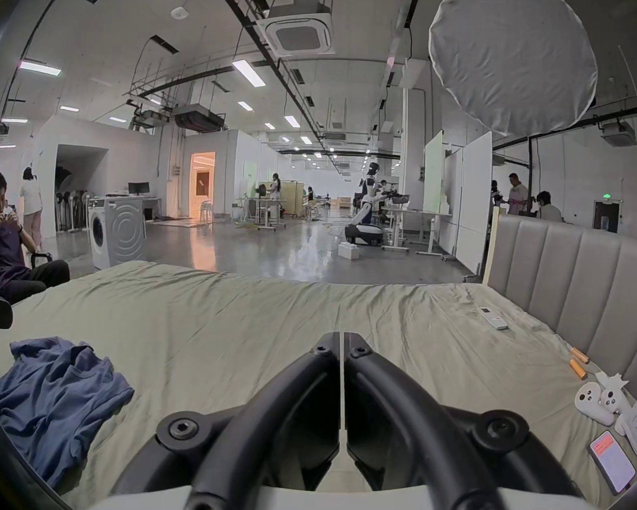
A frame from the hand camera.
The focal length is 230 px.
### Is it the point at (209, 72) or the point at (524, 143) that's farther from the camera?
point at (524, 143)

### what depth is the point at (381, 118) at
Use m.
6.4

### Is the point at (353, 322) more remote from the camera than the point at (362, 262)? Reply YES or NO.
NO

